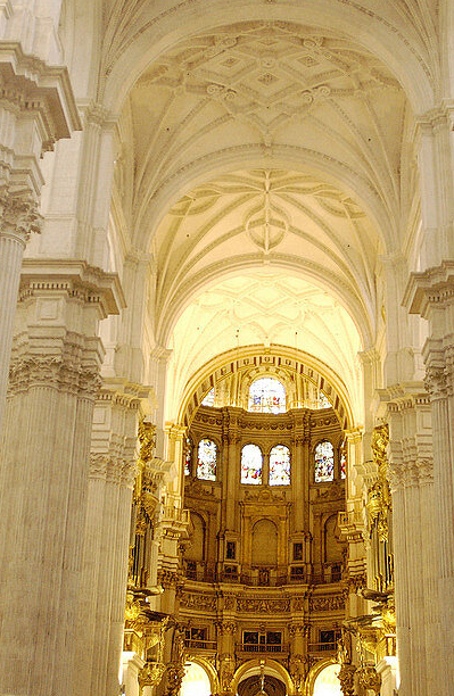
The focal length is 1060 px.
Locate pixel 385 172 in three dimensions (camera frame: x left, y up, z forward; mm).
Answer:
(-3891, 4321, 25967)

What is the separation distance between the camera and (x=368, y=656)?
101 ft

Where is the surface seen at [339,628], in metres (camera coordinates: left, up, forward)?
(-4.62, -11.49, 43.14)

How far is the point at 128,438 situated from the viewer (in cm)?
2435

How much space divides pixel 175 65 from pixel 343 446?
24726mm

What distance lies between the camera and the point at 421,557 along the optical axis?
21.5 meters

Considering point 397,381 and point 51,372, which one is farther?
point 397,381

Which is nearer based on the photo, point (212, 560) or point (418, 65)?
point (418, 65)

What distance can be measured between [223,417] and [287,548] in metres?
6.52

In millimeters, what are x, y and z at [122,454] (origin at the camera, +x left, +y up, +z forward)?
(2357, -2403, 23988)

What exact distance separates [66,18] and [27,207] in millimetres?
9001

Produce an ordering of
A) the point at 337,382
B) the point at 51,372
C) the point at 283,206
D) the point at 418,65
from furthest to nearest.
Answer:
the point at 337,382 > the point at 283,206 > the point at 418,65 > the point at 51,372

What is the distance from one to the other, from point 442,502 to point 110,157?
352 inches

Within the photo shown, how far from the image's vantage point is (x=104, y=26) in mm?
20830

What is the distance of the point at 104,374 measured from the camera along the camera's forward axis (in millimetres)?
24447

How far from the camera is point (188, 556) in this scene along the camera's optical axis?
4572 centimetres

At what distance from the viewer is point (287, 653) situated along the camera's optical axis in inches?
1755

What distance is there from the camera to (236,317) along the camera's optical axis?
41124 mm

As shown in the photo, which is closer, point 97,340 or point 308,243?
point 97,340

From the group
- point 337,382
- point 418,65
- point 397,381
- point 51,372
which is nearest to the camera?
point 51,372

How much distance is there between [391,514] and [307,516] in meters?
22.5

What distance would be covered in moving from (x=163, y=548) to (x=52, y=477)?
936 inches

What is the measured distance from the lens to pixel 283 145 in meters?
27.7
